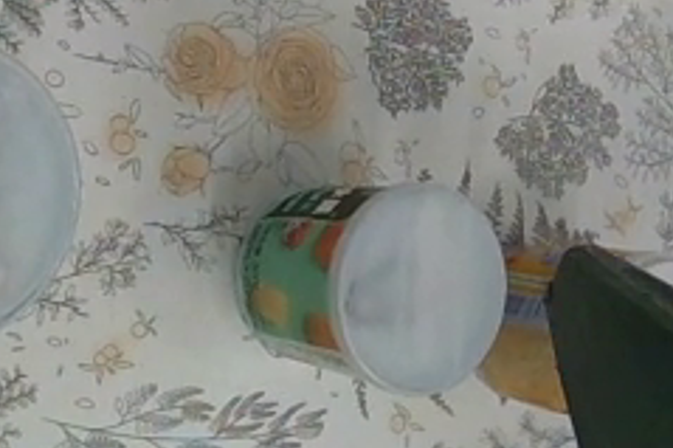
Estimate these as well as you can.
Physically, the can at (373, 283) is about 3.6 in in length.
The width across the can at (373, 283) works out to 2.4 in.
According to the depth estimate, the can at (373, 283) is 13.4 in from the camera.
